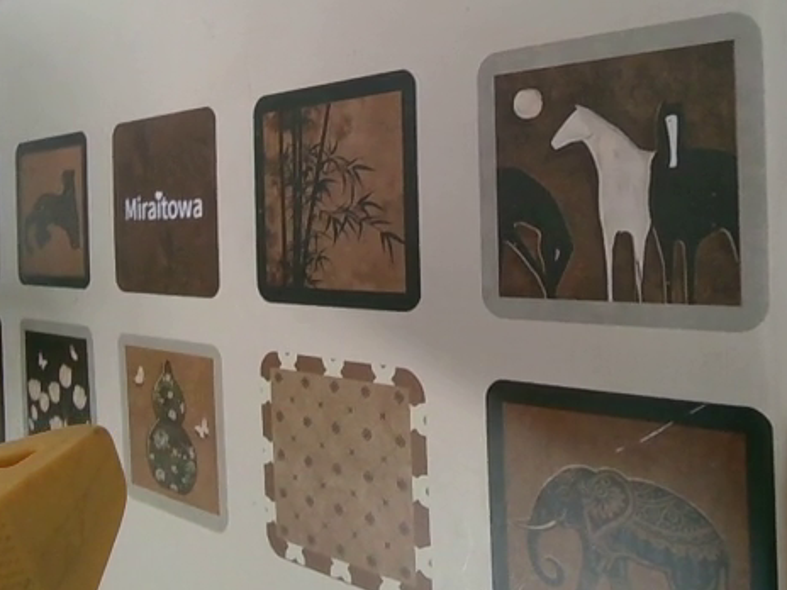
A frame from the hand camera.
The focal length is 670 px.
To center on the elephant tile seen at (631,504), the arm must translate right.
